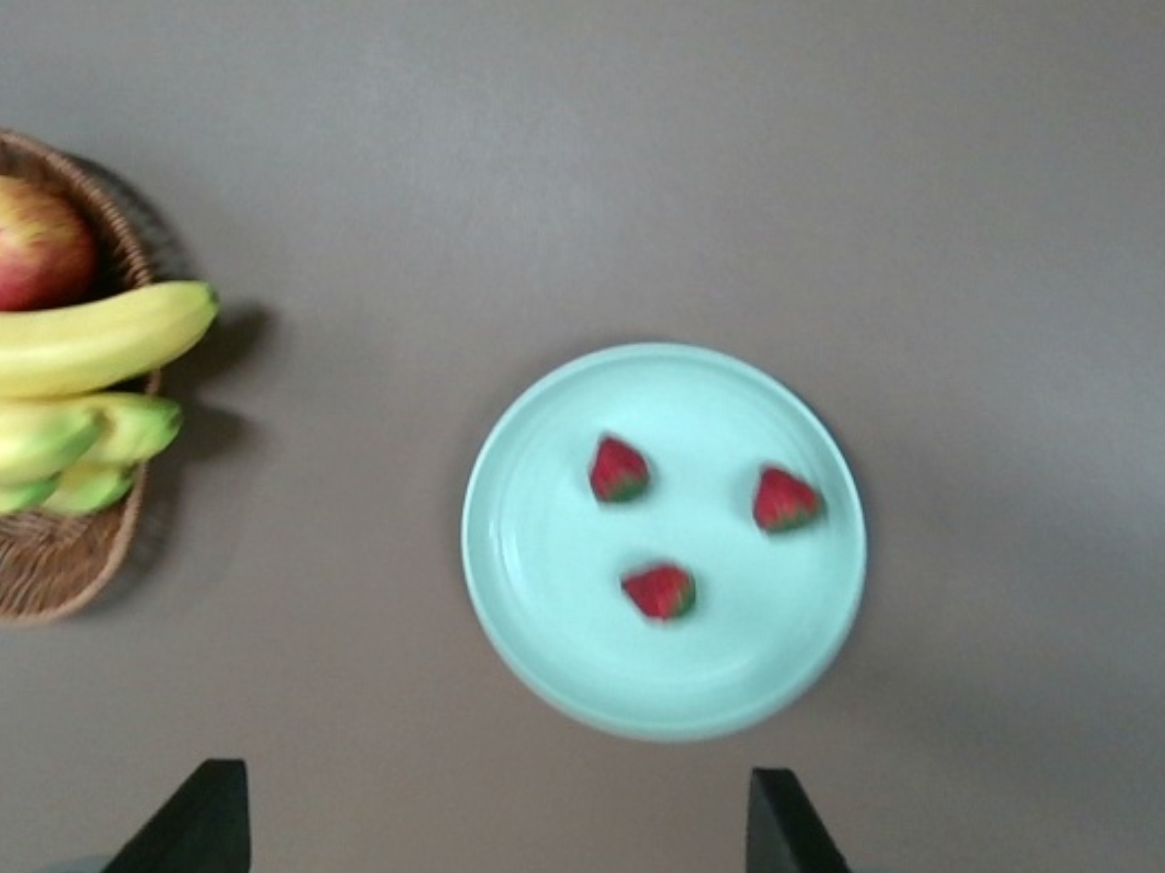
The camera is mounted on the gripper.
the plate real width (meters)	0.20
nearer of the brown wicker basket and the red-yellow apple	red-yellow apple
the red-yellow apple near column 5, row 244 ↔ the brown wicker basket near column 9, row 573 distance (meters)	0.21
